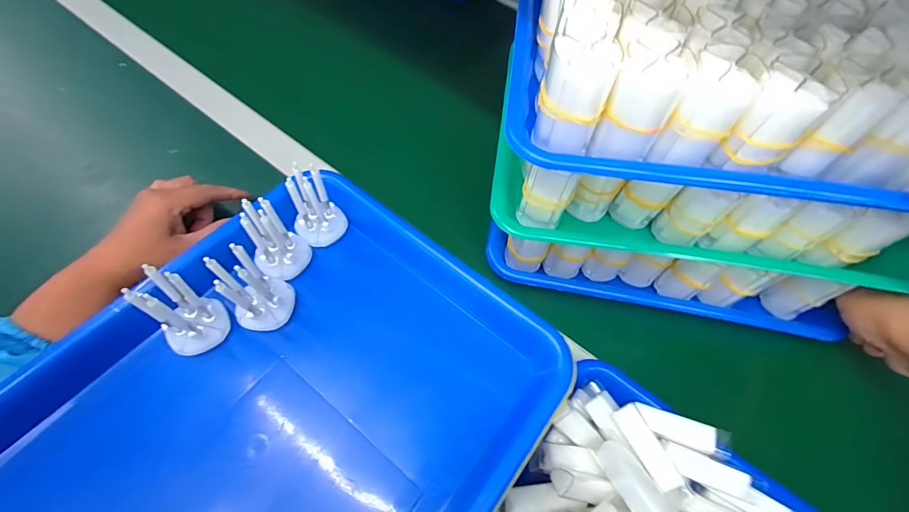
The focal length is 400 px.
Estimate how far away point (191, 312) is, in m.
0.222
